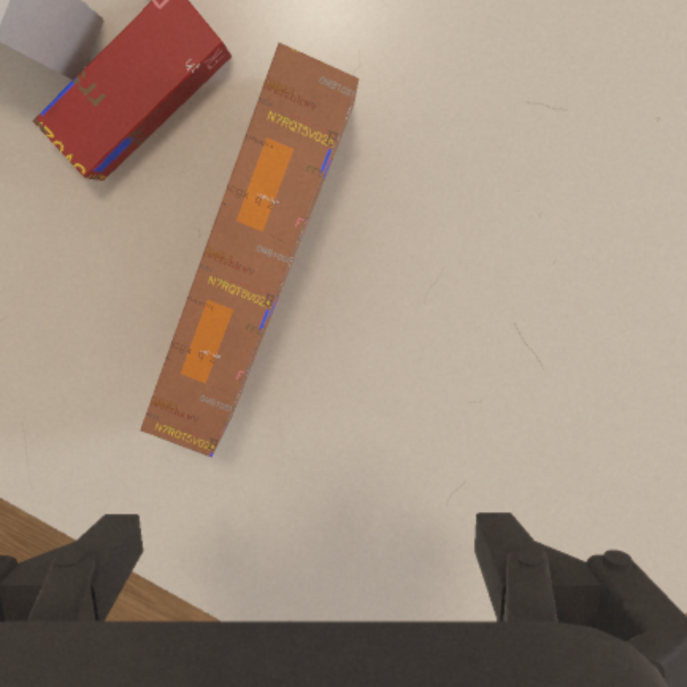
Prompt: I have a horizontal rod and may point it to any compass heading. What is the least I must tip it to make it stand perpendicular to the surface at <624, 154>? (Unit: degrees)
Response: Around 90 degrees.

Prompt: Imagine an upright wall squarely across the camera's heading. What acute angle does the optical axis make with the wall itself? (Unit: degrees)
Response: Around 11 degrees.

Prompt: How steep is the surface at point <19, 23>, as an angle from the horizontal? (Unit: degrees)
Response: Around 90 degrees.

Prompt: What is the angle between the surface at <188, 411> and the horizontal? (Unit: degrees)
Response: Around 0 degrees.

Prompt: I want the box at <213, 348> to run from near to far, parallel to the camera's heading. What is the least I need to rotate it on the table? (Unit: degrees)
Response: Around 27 degrees.

